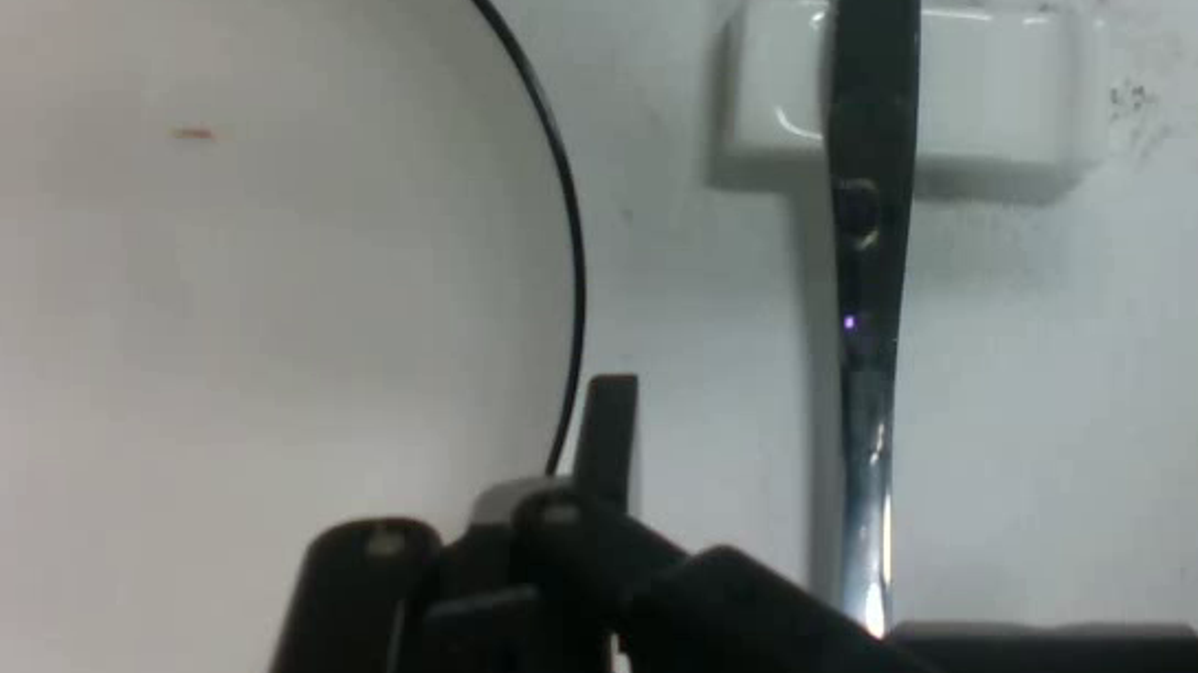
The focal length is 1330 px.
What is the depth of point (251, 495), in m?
0.253
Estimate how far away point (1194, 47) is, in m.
0.279
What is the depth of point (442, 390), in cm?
25.7
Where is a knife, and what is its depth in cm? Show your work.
Position in the image: (871, 122)
Edges: (831, 190), (910, 193)
Size in the image = √((910 − 831)² + (193 − 190)²) = 79 px
True size ≈ 1.5 cm
Depth = focal length × true size ÷ size in the image = 1330 × 1.5 ÷ 79 = 25.3 cm
